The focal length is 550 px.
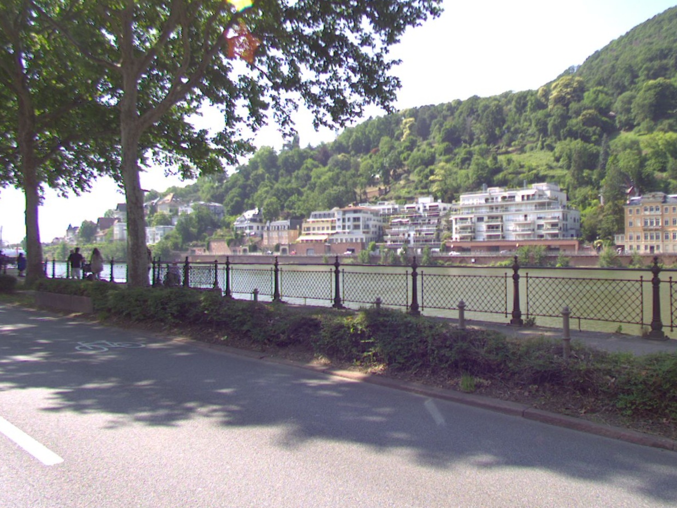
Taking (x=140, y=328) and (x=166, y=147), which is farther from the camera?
(x=166, y=147)

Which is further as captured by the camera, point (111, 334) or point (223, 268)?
point (223, 268)

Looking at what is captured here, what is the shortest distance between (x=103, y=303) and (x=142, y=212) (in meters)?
4.47

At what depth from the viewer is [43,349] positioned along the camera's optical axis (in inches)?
370

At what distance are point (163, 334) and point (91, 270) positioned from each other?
16.5 meters

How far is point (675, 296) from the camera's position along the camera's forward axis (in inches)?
323

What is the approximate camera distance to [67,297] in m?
15.5

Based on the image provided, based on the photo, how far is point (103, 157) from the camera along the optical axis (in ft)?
111

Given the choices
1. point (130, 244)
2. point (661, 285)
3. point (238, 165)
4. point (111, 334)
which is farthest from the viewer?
point (238, 165)

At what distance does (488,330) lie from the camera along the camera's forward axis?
32.5ft

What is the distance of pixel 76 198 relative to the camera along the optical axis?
1483 inches

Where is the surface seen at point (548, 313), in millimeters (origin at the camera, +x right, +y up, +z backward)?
(3818, -1040, -9697)

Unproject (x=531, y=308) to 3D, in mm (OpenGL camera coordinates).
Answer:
(3597, -997, -9998)

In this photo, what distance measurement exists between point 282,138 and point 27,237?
39.2ft

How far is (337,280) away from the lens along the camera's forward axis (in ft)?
45.1

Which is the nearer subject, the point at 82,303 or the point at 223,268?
the point at 82,303

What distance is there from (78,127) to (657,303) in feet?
105

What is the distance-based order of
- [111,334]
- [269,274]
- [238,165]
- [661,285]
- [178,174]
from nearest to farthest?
1. [661,285]
2. [111,334]
3. [269,274]
4. [238,165]
5. [178,174]

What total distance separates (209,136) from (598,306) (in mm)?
21426

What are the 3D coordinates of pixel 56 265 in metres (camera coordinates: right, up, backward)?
(-16.37, -0.63, -33.78)

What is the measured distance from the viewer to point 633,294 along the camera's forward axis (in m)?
8.65

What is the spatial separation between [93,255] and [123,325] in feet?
48.5

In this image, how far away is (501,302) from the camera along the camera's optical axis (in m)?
10.4
